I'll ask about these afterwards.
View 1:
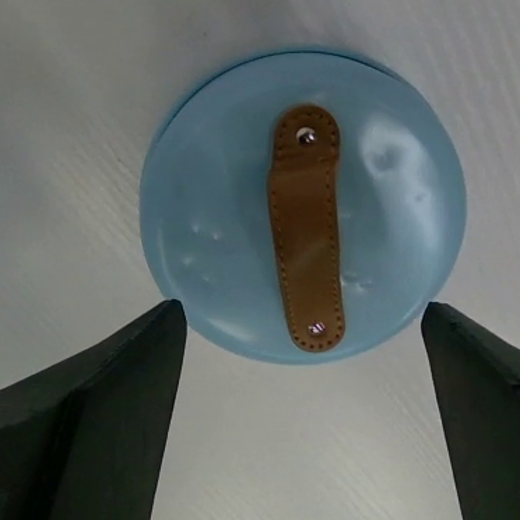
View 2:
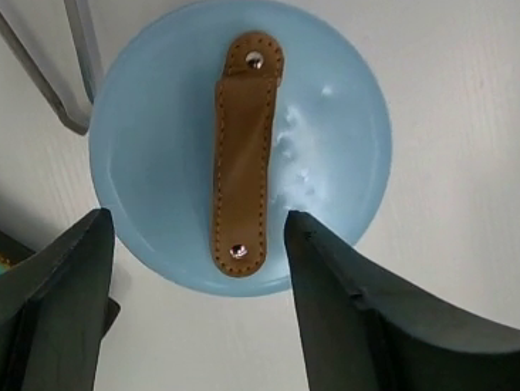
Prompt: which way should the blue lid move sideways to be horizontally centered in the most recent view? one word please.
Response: right

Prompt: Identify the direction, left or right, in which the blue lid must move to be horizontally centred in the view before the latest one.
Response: left

